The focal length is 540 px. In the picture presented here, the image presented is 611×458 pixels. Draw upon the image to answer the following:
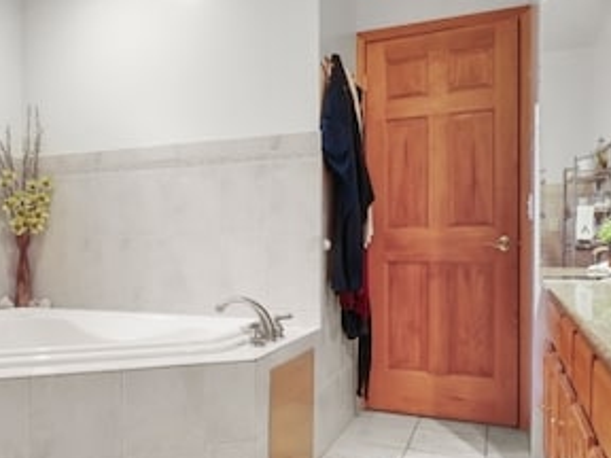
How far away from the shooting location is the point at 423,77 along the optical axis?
3.01 metres

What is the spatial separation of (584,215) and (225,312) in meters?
1.58

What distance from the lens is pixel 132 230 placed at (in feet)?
9.12

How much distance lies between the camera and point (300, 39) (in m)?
2.47

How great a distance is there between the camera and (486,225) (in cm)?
291

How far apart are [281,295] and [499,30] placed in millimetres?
1759

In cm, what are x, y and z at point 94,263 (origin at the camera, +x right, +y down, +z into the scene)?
(-116, 19, 285)

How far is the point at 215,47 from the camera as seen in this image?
2608 millimetres

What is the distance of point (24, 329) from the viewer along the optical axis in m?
2.53

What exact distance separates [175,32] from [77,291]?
1.48 metres

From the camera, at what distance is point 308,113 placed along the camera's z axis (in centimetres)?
249

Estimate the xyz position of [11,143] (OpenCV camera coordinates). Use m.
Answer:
(-1.67, -0.49, 2.91)

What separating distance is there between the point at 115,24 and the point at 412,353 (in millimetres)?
2400

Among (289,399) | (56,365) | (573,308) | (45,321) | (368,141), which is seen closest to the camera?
(573,308)

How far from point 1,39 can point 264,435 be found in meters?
2.55

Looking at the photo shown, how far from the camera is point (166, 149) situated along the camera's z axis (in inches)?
106

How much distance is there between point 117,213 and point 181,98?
70 centimetres

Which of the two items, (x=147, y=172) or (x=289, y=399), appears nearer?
(x=289, y=399)

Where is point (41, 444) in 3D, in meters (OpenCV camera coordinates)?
(-0.78, 0.63, 1.53)

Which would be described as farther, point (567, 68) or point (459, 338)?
point (459, 338)

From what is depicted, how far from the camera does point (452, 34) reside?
294 centimetres

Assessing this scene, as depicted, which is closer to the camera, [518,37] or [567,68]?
[567,68]

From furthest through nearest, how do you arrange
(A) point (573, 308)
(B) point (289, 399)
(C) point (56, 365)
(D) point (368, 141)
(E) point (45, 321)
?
(D) point (368, 141) > (E) point (45, 321) > (B) point (289, 399) > (C) point (56, 365) > (A) point (573, 308)
